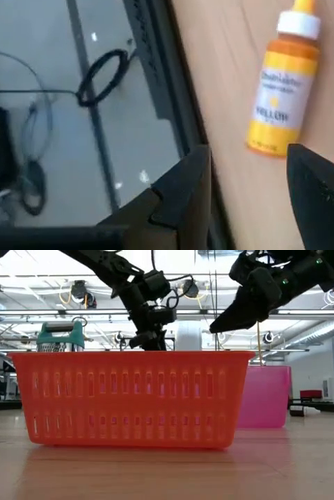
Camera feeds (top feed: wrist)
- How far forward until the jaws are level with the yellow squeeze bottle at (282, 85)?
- 9.8 cm
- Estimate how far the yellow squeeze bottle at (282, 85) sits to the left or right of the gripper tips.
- right: 3.1 cm
